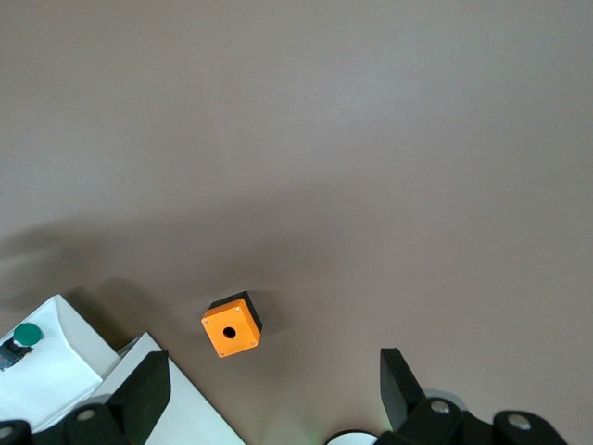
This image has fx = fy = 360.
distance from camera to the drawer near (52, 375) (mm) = 610
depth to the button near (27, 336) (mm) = 559
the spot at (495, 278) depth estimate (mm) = 611
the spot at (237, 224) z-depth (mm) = 613
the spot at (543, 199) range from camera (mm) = 574
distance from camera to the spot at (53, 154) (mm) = 600
